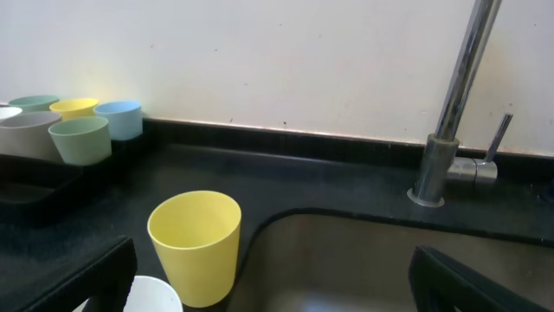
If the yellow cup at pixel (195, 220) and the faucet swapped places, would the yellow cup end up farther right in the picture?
yes
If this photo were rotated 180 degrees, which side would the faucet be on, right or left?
left
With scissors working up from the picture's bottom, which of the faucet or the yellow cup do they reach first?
the yellow cup
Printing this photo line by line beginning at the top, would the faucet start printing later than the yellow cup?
no
